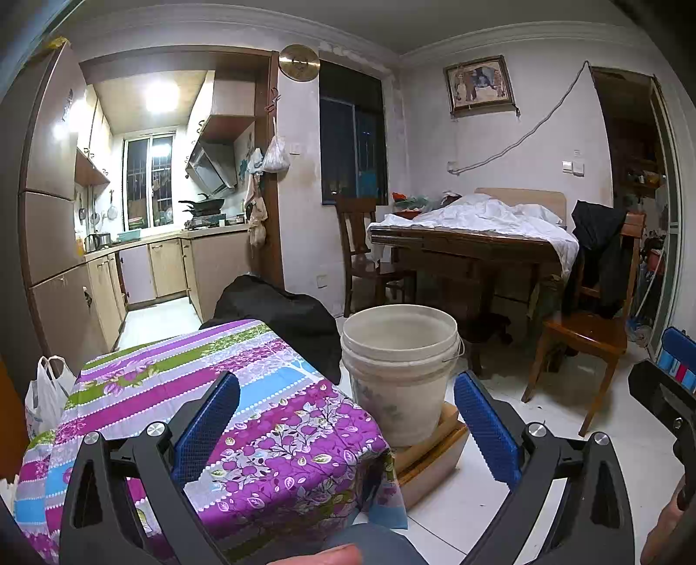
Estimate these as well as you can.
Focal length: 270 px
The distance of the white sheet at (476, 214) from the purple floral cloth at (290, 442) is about 128.7 cm.
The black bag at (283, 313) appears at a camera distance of 140.8 cm.
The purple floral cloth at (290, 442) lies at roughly 32.1 cm from the camera.
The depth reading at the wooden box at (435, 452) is 55.9 cm.
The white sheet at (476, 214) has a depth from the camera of 119.4 cm.
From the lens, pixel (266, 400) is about 40.8 cm away.
